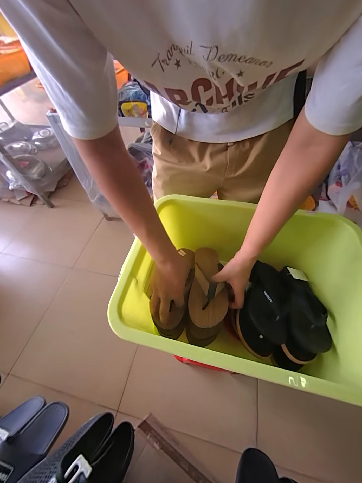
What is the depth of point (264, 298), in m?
0.457
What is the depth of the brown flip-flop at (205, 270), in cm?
51.0
